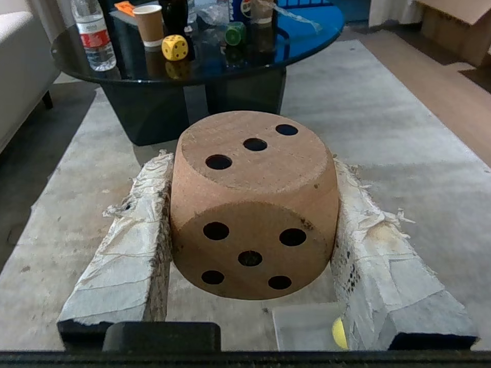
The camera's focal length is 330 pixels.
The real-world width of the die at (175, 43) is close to 67 mm.
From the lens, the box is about 1568 mm away.
